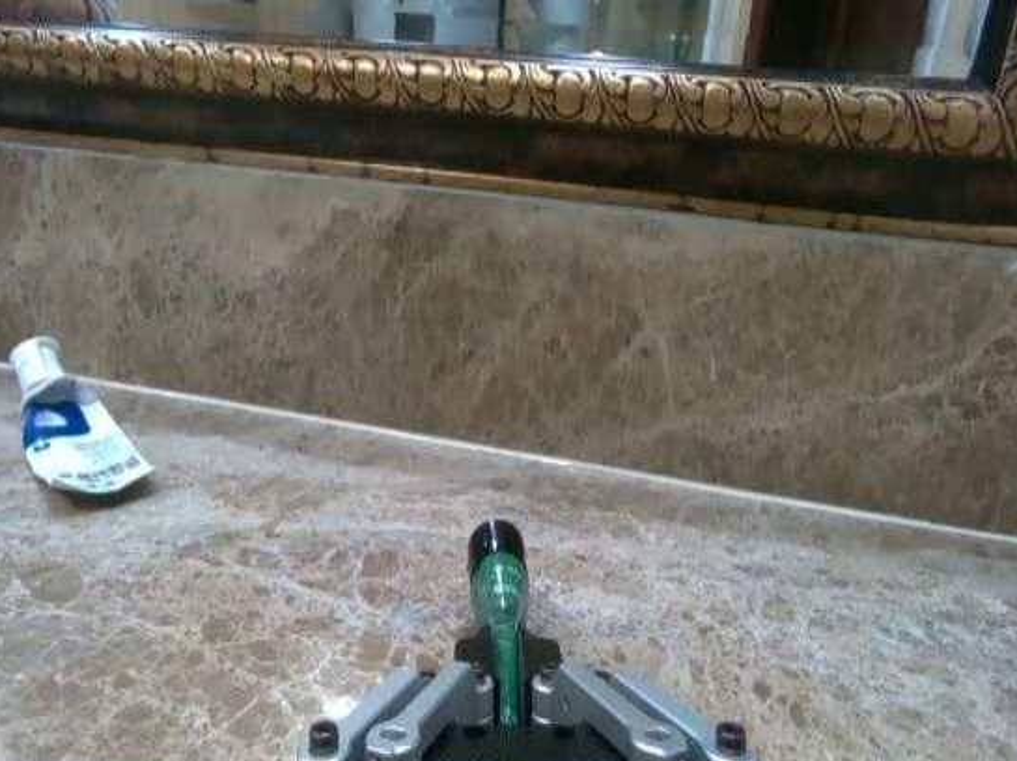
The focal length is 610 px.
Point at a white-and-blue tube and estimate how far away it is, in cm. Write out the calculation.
Pixel: (73, 429)
Edge pixels: (25, 456), (98, 398)
Apparent size = sqrt((98 - 25)**2 + (456 - 398)**2) = 93 px
Real size ~ 5.8 cm
Distance from the camera = focal length * real size / apparent size = 610 * 5.8 / 93 = 38.0 cm
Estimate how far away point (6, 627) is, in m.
0.239
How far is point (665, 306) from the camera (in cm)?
36.3
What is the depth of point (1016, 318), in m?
0.329
